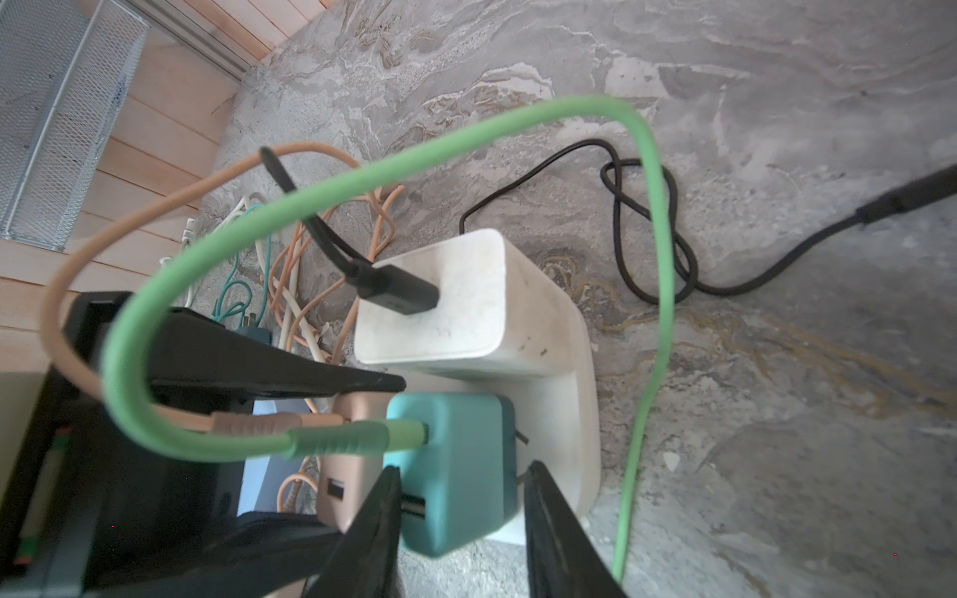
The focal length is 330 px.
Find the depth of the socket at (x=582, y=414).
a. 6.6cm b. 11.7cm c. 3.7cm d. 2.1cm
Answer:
b.
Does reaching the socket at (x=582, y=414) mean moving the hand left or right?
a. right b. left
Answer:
a.
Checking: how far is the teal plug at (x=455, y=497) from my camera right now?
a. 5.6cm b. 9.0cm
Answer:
b.
